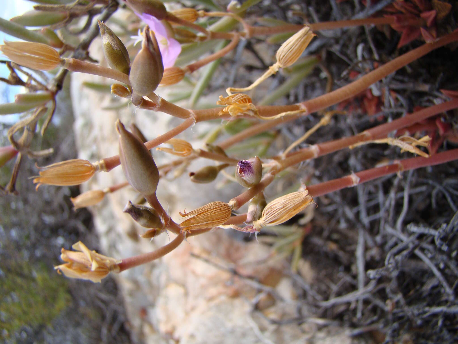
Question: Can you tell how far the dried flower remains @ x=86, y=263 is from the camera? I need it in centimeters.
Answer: 7.0 cm

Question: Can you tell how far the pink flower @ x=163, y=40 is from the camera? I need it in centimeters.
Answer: 8.8 cm

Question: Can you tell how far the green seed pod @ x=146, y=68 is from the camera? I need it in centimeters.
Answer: 6.0 cm

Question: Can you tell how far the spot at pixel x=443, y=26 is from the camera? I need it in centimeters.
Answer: 9.3 cm

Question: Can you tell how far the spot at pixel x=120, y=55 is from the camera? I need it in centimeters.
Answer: 6.7 cm

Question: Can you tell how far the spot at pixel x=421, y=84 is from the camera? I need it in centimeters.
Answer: 10.4 cm

